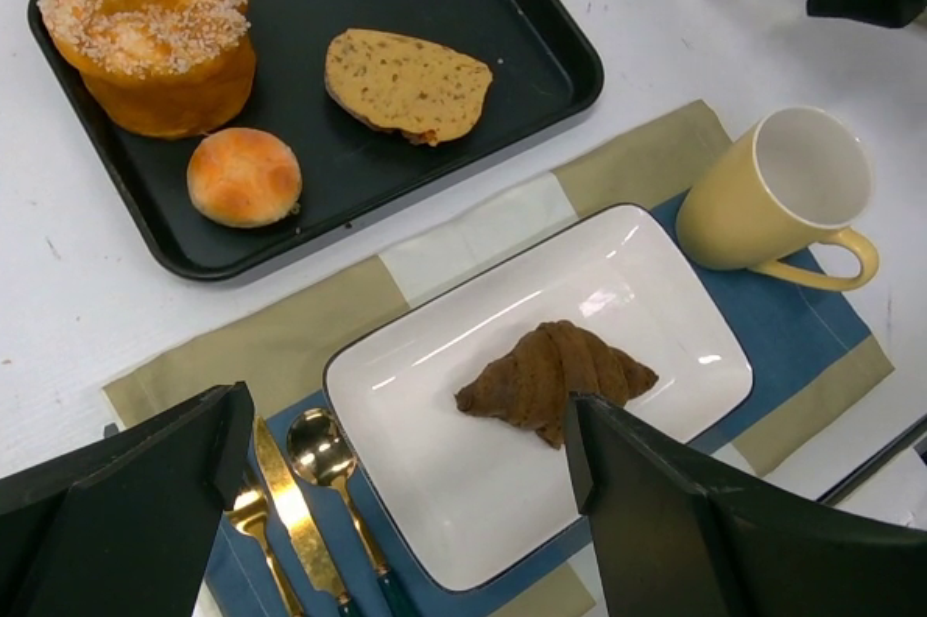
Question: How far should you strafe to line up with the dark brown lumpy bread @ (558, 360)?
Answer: Best guess: 78 millimetres right.

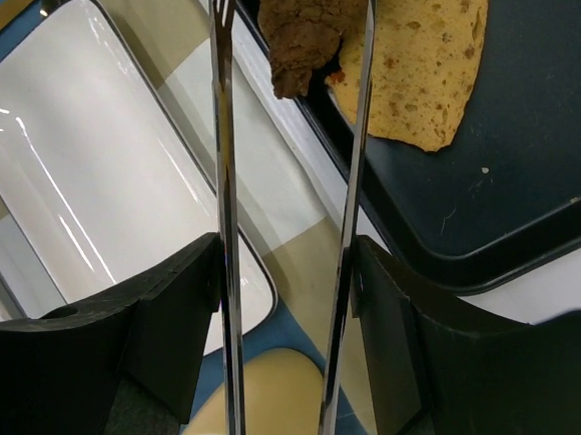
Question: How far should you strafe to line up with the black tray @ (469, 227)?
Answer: Best guess: 109 millimetres right.

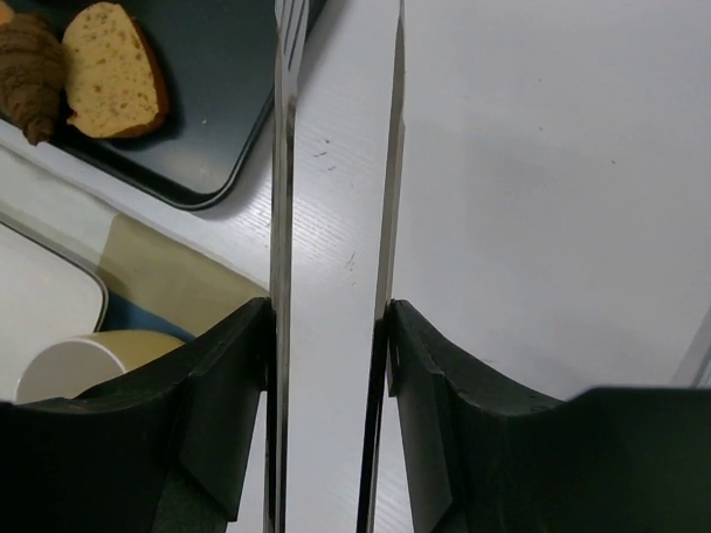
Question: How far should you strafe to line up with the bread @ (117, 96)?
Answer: Best guess: 176 millimetres left.

